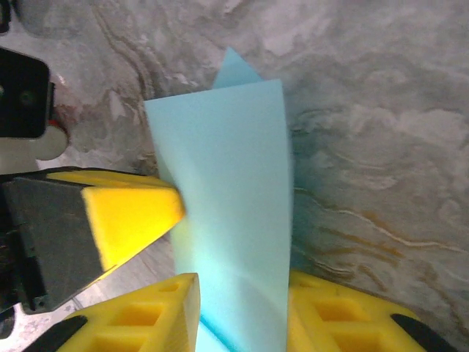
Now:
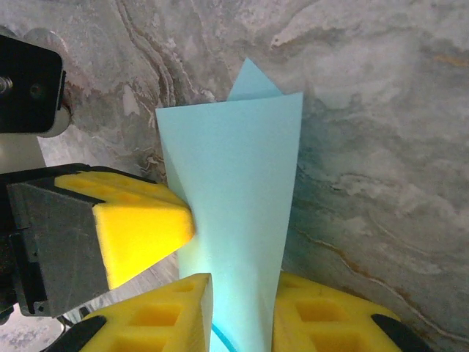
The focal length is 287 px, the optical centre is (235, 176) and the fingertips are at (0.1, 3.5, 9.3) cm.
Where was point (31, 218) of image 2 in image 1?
[26, 211]
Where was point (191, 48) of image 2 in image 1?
[160, 37]
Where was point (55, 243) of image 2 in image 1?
[49, 232]
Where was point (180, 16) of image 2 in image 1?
[148, 11]
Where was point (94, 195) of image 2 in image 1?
[83, 182]
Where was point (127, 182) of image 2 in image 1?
[117, 176]
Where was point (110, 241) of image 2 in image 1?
[100, 223]
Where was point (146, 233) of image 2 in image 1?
[135, 214]
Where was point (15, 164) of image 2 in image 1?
[11, 167]
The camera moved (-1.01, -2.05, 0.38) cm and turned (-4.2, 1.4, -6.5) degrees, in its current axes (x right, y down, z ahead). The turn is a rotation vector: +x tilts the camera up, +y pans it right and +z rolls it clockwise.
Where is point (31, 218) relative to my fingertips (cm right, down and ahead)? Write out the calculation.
In image 1: (26, 211)
Lens distortion: small
Corrected for the turn = (26, 211) rotated by (4.2, -1.4, 6.5) degrees = (14, 166)
Disparity in y = 166 - 218 = -52 px
Pixels from centre = 166 - 176 = -10 px
Depth = (focal length · move down - pixels from centre · move ahead) / disparity = (287 · (-2.05) - (-10) · 0.38) / (-52) = (-588.35 - (-3.8)) / (-52) = -584.55 / (-52) = 11.2 cm
Right of the camera ≈ -8.1 cm
Down from the camera ≈ 1.7 cm
Offset = (right, down, depth) - fingertips = (-8.1, 1.7, 11.2) - (0.1, 3.5, 9.3) = (-8.2, -1.8, 1.9) cm
Is that point where the fingertips would close? no
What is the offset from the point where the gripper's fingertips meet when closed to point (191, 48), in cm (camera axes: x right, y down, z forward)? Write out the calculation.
In image 1: (160, 37)
Lens distortion: small
Corrected for the turn = (160, 37) rotated by (4.2, -1.4, 6.5) degrees = (168, 1)
Disparity in y = 1 - 48 = -47 px
Pixels from centre = 1 - 176 = -175 px
Depth = (focal length · move down - pixels from centre · move ahead) / disparity = (287 · (-2.05) - (-175) · 0.38) / (-47) = (-588.35 - (-66.5)) / (-47) = -521.85 / (-47) = 11.1 cm
Right of the camera = (x - centre x) · depth / focal length = (191 - 235) · 11.1 / 287 = -1.7 cm
Down from the camera = (y - centre y) · depth / focal length = (48 - 176) · 11.1 / 287 = -5.0 cm
Offset = (right, down, depth) - fingertips = (-1.7, -5.0, 11.1) - (0.1, 3.5, 9.3) = (-1.8, -8.5, 1.8) cm
Is that point where the fingertips would close? no
